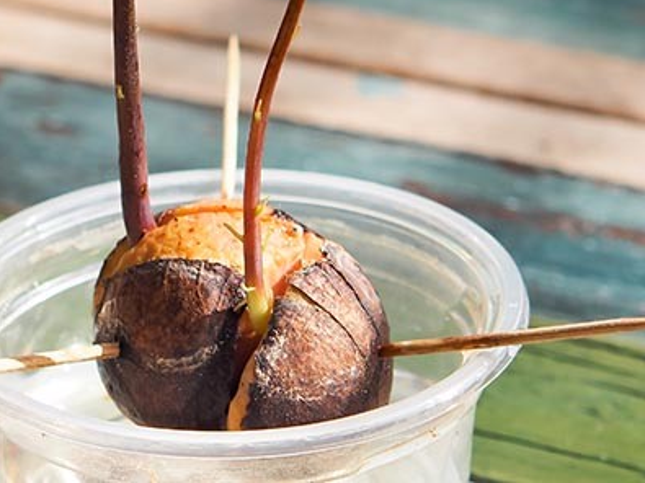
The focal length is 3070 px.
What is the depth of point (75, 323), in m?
0.49
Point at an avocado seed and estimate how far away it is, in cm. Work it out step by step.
Location: (217, 335)
Edges: (93, 305), (381, 345)
Size in pixels = sqrt((381 - 93)^2 + (345 - 305)^2) = 291 px
True size: about 4.2 cm
Distance = focal length * true size / size in pixels = 3070 * 4.2 / 291 = 44.3 cm
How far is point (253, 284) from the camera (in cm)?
44.3
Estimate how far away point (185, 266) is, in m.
0.45
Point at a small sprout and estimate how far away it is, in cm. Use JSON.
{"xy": [167, 278], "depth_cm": 44.8}
